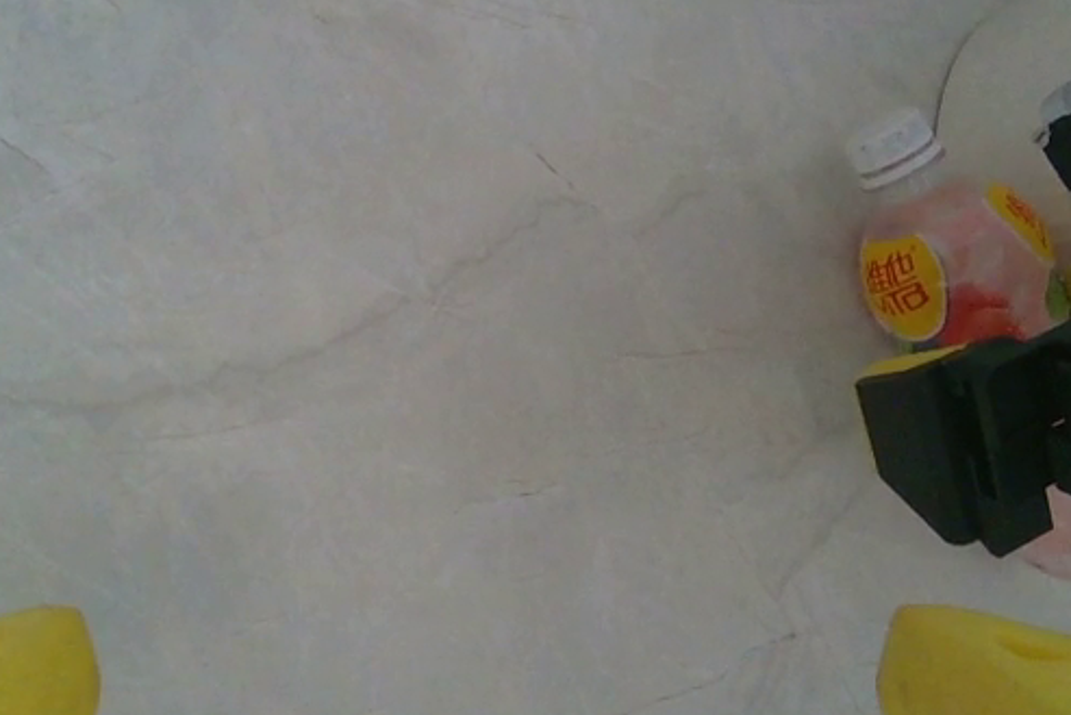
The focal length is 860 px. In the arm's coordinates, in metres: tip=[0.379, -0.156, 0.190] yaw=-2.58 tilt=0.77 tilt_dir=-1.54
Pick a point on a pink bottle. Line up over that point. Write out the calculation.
Pink bottle: at (946, 255)
Spot straight below the gripper: (218, 555)
Offset right in the picture ≈ 0.245 m
Offset up in the picture ≈ 0.101 m
Picture right, in the arm's axes = (cos(yaw), sin(yaw)) = (cos(-2.58), sin(-2.58)) = (-0.846, -0.533)
Picture up, in the arm's axes = (-sin(yaw), cos(yaw)) = (0.533, -0.846)
Move = offset right × picture right + offset up × picture up = 0.245 × (-0.846, -0.533) + 0.101 × (0.533, -0.846) = (-0.153, -0.216) m
Goal = tip + move = (0.379, -0.156) + (-0.153, -0.216) = (0.226, -0.372) m
Length of the move = √((-0.153)² + (-0.216)²) = 0.265 m
Lined up before the move (within 0.02 m)? 0.265 ≥ 0.02, so no
